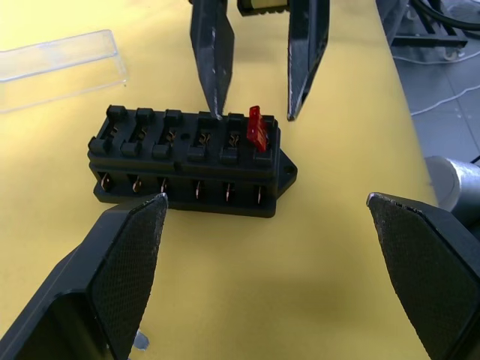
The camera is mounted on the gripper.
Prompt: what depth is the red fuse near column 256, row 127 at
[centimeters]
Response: approx. 13.7 cm

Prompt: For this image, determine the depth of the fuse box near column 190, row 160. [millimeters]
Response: approx. 137 mm

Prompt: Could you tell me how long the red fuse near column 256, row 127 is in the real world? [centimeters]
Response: approx. 2.0 cm

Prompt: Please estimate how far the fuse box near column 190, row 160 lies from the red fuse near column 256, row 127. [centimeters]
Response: approx. 3.4 cm

